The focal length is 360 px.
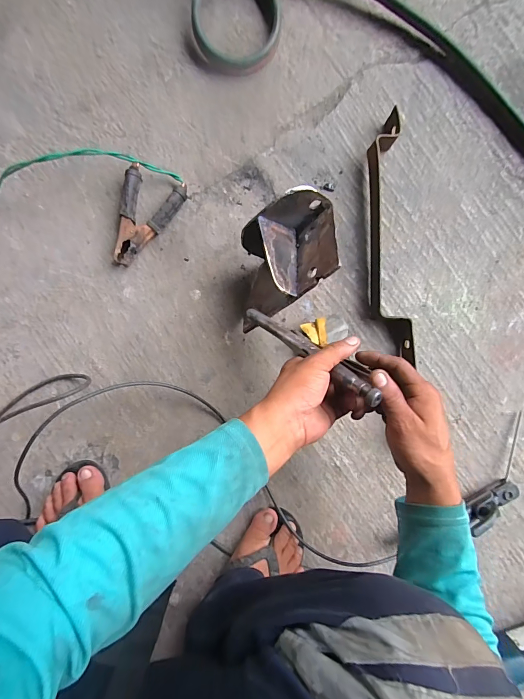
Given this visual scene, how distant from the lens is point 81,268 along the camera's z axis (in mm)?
532

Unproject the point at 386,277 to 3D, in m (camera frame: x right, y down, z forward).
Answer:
(0.193, -0.111, 0.551)

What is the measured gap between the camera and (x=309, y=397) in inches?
13.25

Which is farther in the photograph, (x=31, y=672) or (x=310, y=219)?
(x=310, y=219)

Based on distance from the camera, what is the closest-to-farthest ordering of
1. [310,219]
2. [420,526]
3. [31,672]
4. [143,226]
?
[31,672] → [420,526] → [310,219] → [143,226]

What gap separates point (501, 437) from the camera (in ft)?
1.82

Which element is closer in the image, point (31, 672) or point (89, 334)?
point (31, 672)

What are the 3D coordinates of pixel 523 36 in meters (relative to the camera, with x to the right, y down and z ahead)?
(0.416, -0.498, 0.567)

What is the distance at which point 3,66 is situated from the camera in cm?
53.4

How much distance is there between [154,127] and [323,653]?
2.105 feet

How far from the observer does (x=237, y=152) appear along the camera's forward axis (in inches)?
21.63

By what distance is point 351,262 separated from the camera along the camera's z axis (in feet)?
1.81

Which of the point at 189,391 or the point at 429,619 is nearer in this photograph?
the point at 429,619

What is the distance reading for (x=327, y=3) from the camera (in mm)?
559

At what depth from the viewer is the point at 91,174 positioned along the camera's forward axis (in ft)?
1.75

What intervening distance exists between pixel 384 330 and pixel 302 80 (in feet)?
1.34

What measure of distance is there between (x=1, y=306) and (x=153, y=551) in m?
0.46

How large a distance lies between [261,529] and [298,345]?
283 mm

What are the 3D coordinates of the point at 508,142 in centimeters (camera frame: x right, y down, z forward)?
(38.7, -32.5, 56.1)

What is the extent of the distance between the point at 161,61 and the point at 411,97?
0.39 m

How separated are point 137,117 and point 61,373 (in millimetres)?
401

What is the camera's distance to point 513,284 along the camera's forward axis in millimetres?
563

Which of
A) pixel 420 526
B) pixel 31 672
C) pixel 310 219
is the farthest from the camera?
pixel 310 219
